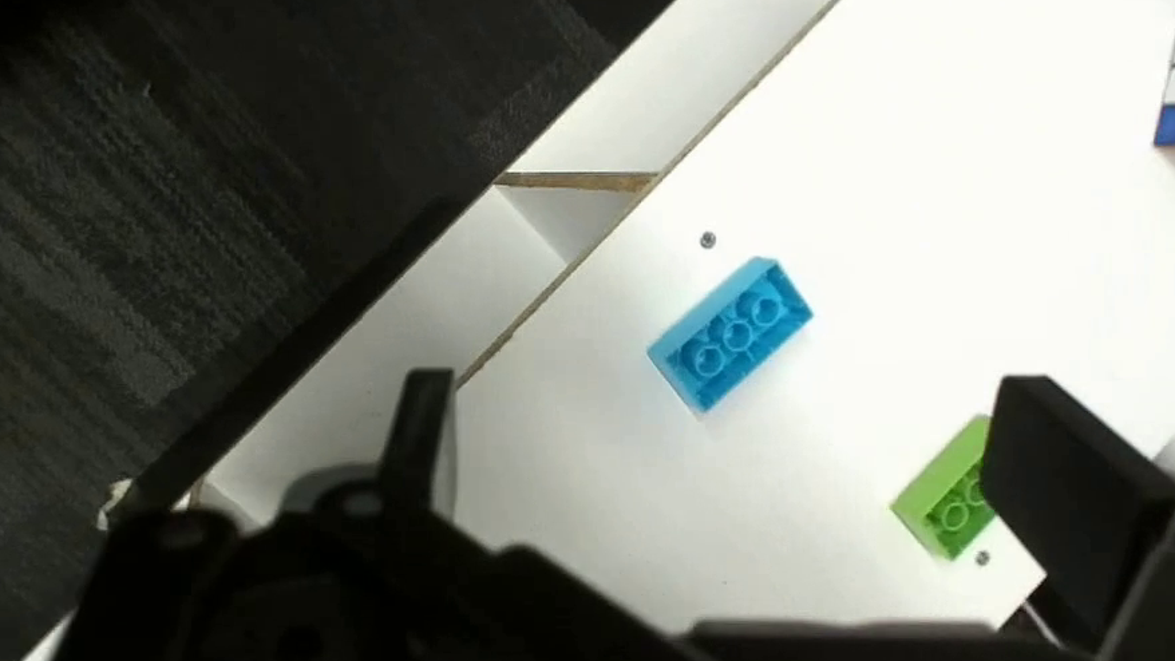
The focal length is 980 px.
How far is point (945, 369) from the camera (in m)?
0.465
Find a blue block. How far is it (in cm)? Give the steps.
Position in the image: (732, 335)
Endpoints: (671, 386), (791, 279)
Size in pixels = √((791 − 671)² + (386 − 279)²) = 161 px
Real size ≈ 6.9 cm
Depth = focal length × real size / size in pixels = 980 × 6.9 / 161 = 42.0 cm
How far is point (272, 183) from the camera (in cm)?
112.9
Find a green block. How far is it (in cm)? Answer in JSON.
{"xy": [944, 490], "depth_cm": 46.1}
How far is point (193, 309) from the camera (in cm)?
113.2
